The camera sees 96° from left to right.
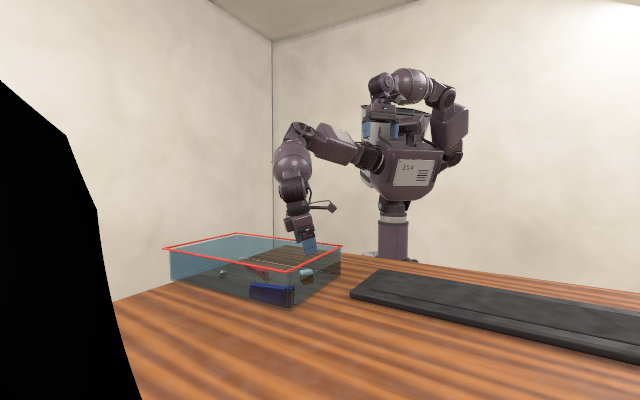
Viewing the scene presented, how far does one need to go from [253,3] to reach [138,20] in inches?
39.15

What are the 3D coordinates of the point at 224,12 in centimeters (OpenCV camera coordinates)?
(-88.6, -174.0, 266.0)

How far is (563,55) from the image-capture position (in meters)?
2.046

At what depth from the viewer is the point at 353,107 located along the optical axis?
2841mm

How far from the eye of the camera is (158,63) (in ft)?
7.020

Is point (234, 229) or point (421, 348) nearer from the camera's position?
point (421, 348)

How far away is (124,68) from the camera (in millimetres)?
1939

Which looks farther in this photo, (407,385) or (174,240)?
(174,240)

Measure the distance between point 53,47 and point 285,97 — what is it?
198.1cm

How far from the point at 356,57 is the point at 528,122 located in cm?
159.1

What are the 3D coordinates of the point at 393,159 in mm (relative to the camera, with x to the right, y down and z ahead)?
(333, -184, 1300)

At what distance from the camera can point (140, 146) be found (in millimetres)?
2048

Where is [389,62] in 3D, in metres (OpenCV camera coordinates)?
(0.641, -1.268, 2.645)

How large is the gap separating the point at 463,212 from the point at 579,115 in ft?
3.336

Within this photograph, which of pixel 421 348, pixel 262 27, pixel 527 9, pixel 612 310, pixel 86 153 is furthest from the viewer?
pixel 262 27

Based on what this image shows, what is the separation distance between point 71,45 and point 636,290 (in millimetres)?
3912

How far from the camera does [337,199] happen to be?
9.793 ft

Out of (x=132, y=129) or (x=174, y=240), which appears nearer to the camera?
(x=132, y=129)

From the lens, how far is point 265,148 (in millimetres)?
3232

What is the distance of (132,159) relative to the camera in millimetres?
2004

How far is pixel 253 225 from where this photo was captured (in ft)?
10.186

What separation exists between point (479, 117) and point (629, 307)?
1973 millimetres

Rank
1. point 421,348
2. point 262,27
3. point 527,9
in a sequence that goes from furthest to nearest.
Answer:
point 262,27 → point 527,9 → point 421,348
